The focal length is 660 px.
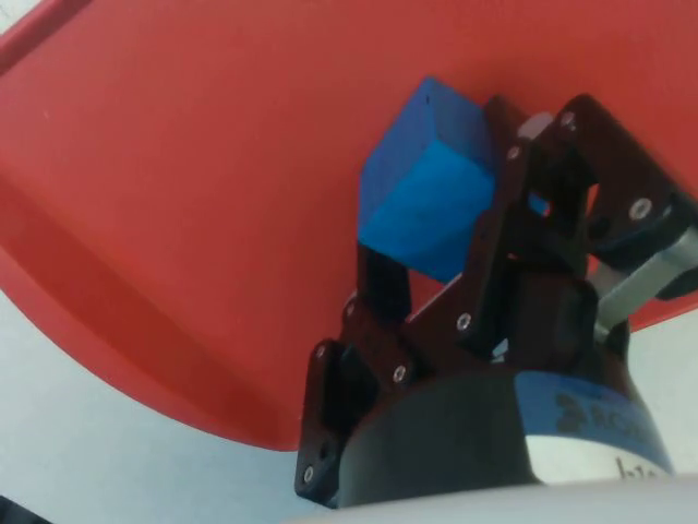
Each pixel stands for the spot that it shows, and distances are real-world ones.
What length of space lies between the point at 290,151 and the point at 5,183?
0.12 meters

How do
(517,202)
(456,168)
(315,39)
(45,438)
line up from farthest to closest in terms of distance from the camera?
(45,438) > (315,39) > (456,168) > (517,202)

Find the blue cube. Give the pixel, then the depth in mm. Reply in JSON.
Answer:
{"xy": [419, 187], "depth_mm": 212}

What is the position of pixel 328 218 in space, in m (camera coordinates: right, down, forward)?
(-0.010, -0.025, 0.296)

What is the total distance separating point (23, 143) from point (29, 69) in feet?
0.12

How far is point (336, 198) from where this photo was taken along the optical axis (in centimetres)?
28.9

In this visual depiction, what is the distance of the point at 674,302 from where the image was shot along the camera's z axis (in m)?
0.31

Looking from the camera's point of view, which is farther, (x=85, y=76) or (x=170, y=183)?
(x=170, y=183)

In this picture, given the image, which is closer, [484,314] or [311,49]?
[484,314]

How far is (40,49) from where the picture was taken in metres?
0.25

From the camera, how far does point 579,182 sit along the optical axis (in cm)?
18.9

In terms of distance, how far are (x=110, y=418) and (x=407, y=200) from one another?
10.77 inches

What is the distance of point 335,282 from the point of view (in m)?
0.32

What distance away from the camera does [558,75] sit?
249 millimetres

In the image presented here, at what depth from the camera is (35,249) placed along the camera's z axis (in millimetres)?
295

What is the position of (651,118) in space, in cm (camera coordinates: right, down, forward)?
(11.6, -6.0, 25.9)

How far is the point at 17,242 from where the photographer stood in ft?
0.95

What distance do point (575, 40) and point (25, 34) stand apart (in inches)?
7.70
